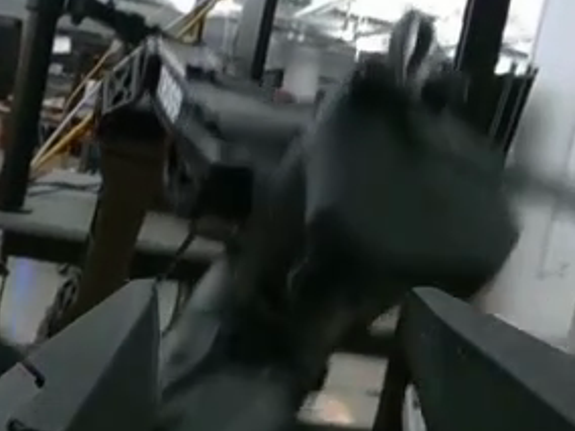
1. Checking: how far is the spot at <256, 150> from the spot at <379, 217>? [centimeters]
8.7 cm
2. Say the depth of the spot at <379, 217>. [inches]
It's about 7.2 in away.
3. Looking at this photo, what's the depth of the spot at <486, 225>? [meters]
It's roughly 0.195 m from the lens.
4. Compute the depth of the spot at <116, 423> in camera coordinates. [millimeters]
Roughly 76 mm.
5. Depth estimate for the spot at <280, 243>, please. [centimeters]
Close to 21.1 cm.
